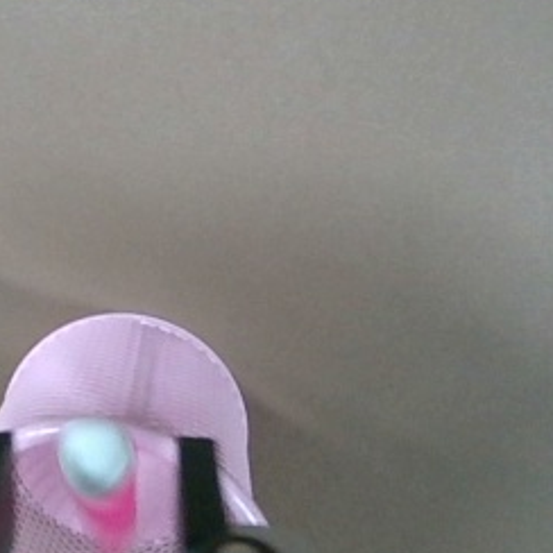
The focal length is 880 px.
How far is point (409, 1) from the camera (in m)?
0.264
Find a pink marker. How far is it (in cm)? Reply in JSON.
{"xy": [98, 449], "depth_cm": 19.7}
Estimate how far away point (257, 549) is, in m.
0.119
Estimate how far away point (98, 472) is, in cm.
21.5
